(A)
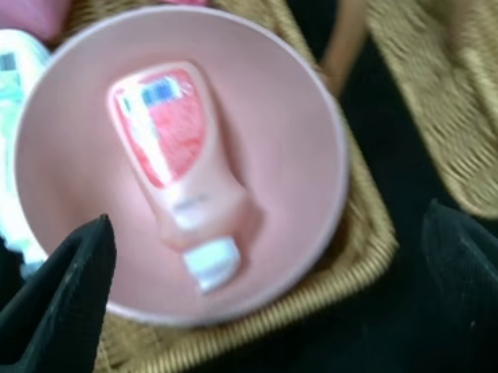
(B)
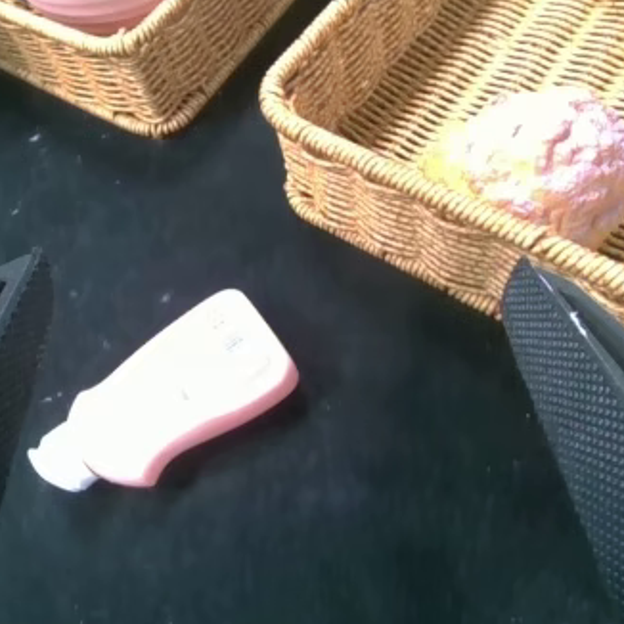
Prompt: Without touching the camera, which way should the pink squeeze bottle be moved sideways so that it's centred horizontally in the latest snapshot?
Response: right

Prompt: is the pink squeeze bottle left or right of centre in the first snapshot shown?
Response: left

